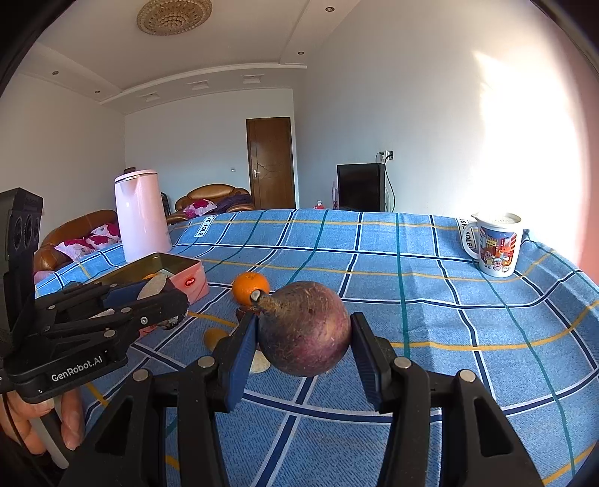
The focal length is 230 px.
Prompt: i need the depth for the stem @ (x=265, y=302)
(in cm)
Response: 9.5 cm.

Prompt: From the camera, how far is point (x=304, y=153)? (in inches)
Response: 147.3 in.

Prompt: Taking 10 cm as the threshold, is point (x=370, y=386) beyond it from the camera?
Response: No.

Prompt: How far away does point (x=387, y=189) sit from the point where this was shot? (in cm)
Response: 168.7 cm.

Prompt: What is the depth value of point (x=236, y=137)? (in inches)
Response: 151.4 in.

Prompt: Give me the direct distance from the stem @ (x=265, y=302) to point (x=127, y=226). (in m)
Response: 0.529 m.

